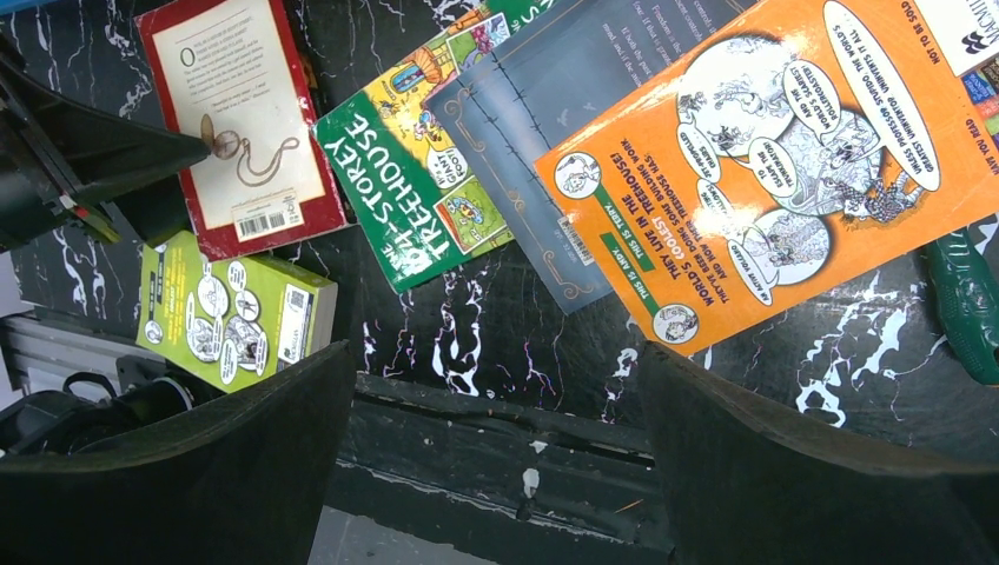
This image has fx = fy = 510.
<question>how far is the book @ (265,203) off the gripper centerline, left or right? Spell it out.</question>
<answer>seventeen centimetres left</answer>
<question>Is the fingertip distance to the green-handled screwdriver shorter than 20 centimetres?</question>
<answer>no</answer>
<question>How far in the gripper's pointing direction does the book @ (265,203) lie beyond the fingertips? Spell it out.</question>
<answer>twenty-one centimetres</answer>
